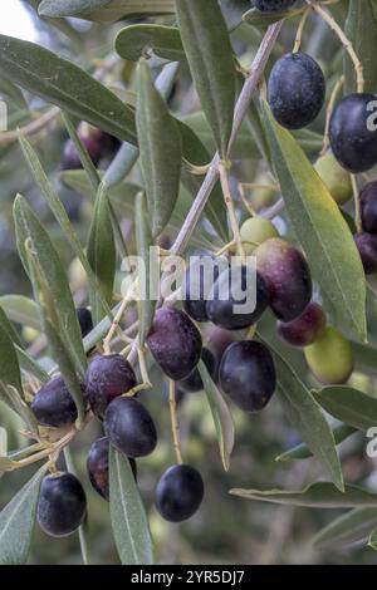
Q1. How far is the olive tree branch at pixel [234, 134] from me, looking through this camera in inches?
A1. 16 in from the camera.

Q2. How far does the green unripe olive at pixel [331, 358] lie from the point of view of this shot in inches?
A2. Approximately 18 in.

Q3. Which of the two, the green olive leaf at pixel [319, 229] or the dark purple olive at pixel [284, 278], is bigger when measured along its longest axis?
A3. The green olive leaf.

